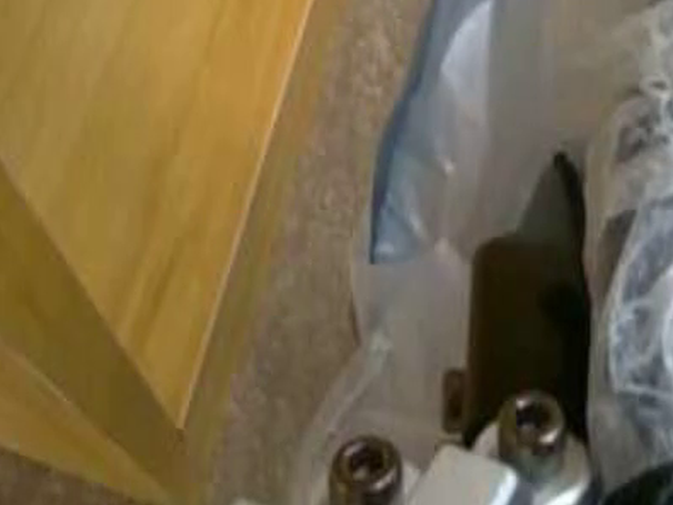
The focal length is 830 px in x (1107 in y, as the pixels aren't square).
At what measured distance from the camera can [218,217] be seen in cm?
33.0

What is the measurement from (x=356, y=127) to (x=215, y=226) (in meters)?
0.135

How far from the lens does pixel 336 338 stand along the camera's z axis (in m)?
0.416

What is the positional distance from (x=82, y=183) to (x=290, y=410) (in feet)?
0.418

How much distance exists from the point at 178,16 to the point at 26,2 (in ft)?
0.185

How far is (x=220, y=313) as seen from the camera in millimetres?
330

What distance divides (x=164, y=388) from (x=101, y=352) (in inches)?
4.54

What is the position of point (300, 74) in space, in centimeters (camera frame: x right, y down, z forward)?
(-1.4, -5.8, 37.0)

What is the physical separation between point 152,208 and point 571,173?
23.7cm

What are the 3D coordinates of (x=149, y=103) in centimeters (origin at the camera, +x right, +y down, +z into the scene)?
(-7.0, -4.3, 34.1)

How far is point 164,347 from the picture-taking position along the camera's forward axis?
31.7 centimetres

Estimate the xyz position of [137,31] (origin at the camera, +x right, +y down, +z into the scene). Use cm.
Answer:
(-7.6, -6.6, 34.9)

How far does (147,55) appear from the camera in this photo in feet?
1.137

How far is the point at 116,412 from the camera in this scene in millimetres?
228

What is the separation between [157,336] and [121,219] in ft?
0.120

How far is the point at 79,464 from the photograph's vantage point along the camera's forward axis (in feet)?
1.154

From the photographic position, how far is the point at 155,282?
323 mm

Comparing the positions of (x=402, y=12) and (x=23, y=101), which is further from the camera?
(x=402, y=12)

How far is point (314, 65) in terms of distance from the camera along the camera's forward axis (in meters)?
0.405
